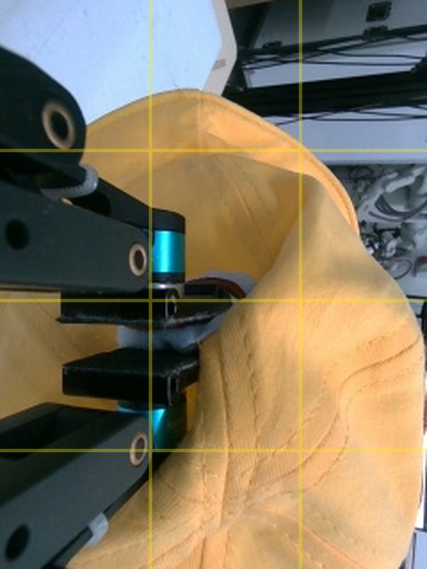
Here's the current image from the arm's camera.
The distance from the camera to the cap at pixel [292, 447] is 8.7 cm.
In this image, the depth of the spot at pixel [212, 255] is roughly 13.4 cm.
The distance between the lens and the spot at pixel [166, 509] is 8.0 cm.
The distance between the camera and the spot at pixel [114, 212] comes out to 7.2 cm.
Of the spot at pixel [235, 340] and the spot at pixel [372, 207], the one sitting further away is the spot at pixel [372, 207].
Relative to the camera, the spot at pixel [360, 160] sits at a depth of 232.1 cm.
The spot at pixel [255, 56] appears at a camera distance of 190.1 cm.
